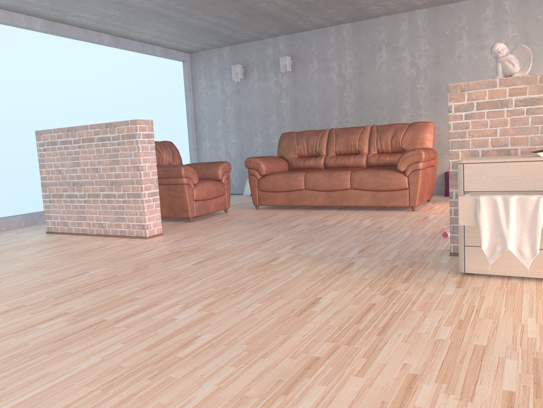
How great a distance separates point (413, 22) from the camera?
250 inches

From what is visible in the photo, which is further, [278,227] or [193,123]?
[193,123]

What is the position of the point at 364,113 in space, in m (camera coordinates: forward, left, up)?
(6.82, -1.34, 1.30)

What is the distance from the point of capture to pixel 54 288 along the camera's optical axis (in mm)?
2736

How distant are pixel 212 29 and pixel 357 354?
596 centimetres

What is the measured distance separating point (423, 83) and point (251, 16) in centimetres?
247

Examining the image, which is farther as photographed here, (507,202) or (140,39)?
(140,39)

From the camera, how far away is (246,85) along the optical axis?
771 centimetres

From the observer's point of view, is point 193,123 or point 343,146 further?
point 193,123

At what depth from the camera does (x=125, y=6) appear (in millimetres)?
5451

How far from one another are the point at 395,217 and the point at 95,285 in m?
2.97

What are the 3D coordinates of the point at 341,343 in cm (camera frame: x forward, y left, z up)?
(173, -26, -51)

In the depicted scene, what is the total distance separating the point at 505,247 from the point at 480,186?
14.8 inches

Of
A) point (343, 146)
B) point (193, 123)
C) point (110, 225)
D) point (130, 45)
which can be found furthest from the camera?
point (193, 123)

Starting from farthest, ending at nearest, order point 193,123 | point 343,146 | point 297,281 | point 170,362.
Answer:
point 193,123 → point 343,146 → point 297,281 → point 170,362

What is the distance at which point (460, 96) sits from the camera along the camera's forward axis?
9.24ft

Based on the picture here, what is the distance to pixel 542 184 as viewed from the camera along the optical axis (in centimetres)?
227

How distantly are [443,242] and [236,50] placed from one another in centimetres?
549

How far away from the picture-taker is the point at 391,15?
255 inches

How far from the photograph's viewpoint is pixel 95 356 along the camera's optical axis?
175cm

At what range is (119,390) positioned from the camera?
1.48 meters

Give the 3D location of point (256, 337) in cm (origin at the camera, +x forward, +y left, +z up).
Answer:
(184, 6, -52)

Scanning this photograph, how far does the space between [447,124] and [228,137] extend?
3.54m
